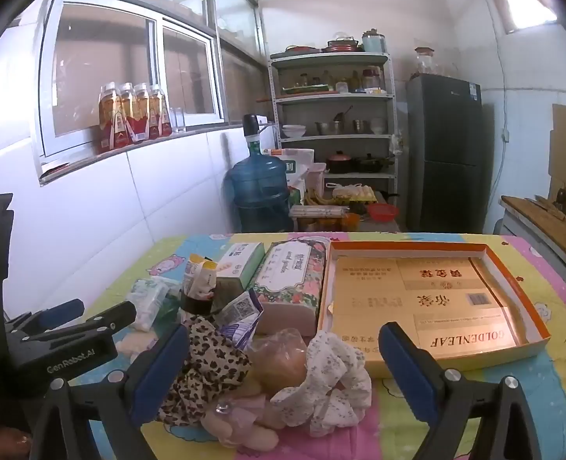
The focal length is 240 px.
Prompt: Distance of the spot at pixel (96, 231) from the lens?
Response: It's roughly 41.1 cm from the lens.

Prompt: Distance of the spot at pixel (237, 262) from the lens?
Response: It's roughly 30.0 cm from the lens.

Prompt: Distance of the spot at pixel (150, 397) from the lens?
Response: It's roughly 5.9 cm from the lens.

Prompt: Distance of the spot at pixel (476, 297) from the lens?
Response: It's roughly 25.1 cm from the lens.

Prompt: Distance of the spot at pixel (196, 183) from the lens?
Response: It's roughly 83.7 cm from the lens.

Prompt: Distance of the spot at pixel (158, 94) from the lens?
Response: It's roughly 59.3 cm from the lens.

